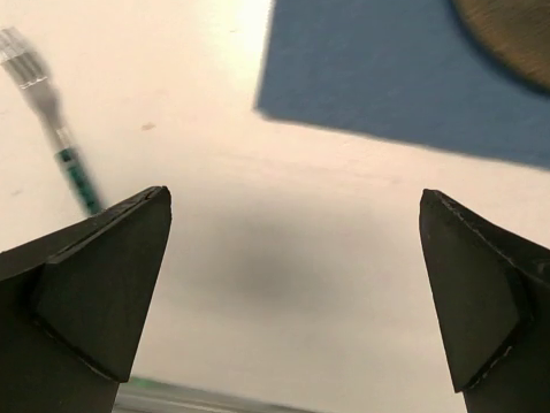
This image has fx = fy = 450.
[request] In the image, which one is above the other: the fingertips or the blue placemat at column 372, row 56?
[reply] the blue placemat at column 372, row 56
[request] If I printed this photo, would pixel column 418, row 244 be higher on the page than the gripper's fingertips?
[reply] no
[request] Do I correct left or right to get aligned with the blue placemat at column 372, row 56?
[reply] right
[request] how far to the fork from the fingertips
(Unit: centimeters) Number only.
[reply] 32.3
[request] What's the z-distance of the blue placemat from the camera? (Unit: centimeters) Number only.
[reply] 34.9
